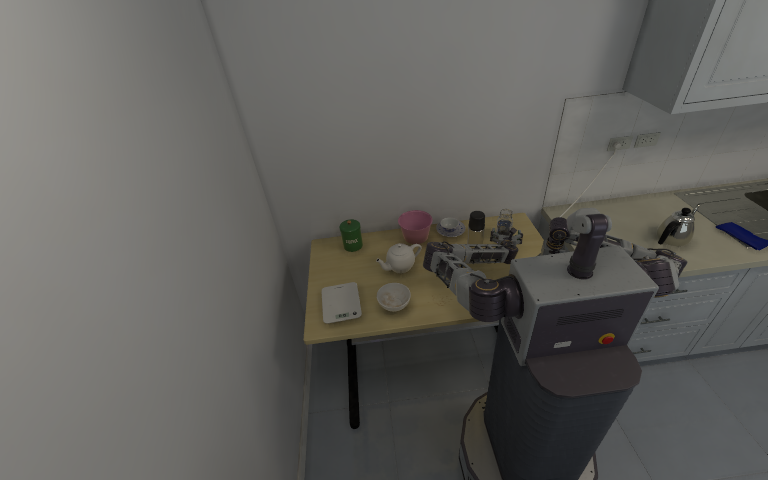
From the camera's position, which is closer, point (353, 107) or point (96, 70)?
point (96, 70)

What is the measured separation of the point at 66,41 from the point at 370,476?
6.749ft

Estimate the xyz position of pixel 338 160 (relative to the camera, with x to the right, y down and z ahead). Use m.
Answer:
(-0.224, -0.392, 1.859)

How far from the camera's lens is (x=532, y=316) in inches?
40.81

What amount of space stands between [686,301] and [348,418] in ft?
6.124

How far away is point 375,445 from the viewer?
6.675 ft

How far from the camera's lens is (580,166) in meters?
2.011

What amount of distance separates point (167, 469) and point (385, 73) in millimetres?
1543

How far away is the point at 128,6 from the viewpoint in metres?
0.931

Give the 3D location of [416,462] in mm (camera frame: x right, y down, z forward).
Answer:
(168, 1152, 1952)

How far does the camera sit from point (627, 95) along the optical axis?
1792mm

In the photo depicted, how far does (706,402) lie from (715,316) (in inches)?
19.66

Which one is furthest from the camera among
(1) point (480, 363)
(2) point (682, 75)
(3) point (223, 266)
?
(1) point (480, 363)

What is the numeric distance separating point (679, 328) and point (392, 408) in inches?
63.45

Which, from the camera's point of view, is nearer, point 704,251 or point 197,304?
point 197,304

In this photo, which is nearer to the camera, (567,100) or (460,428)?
(567,100)

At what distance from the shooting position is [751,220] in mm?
1920

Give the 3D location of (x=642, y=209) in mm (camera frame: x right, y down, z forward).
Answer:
(1413, -167, 2061)

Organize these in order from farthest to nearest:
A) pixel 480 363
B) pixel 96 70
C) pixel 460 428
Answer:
pixel 480 363 → pixel 460 428 → pixel 96 70

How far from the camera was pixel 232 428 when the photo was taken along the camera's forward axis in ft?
3.959

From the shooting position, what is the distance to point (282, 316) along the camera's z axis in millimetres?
1971

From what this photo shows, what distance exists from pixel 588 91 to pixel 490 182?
60.5 cm

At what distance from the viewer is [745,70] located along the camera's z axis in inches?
56.59
